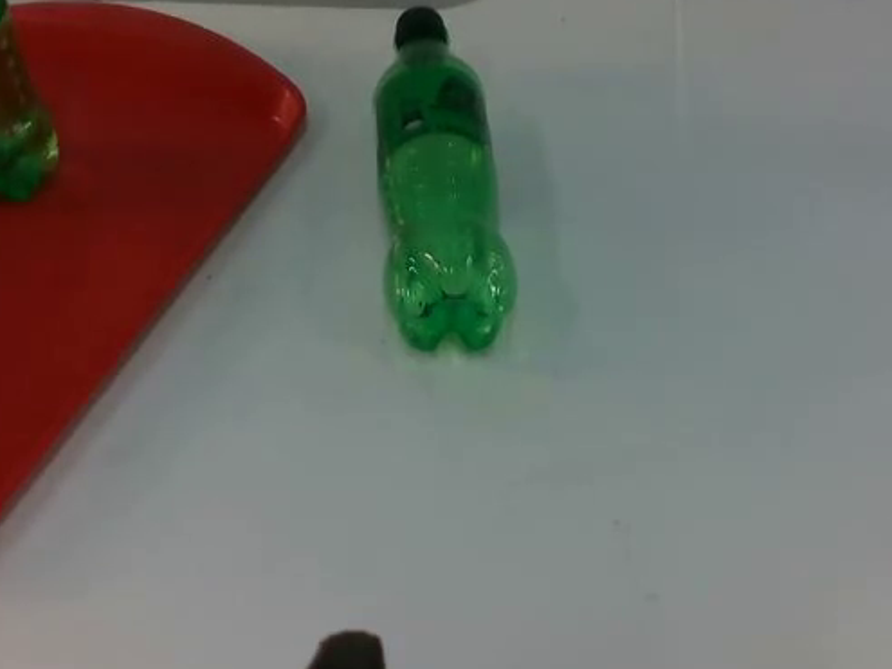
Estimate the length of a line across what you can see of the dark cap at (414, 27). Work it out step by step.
True span ≈ 2.7 cm
Edges: (395, 30), (443, 24)
Apparent span = √((443 − 395)² + (30 − 24)²) = 48 px
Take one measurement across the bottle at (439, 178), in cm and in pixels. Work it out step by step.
True span ≈ 5.5 cm
Edges: (381, 182), (494, 175)
Apparent span = √((494 − 381)² + (182 − 175)²) = 113 px
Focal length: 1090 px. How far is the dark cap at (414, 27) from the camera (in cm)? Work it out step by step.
Depth = focal length × true span / apparent span = 1090 × 2.7 / 48 = 61.3 cm
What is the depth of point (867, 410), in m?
0.481
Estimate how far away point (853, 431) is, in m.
0.473
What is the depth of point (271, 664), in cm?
41.4
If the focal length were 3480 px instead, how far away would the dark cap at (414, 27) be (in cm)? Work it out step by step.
Depth = focal length × true span / apparent span = 3480 × 2.7 / 48 = 195.8 cm
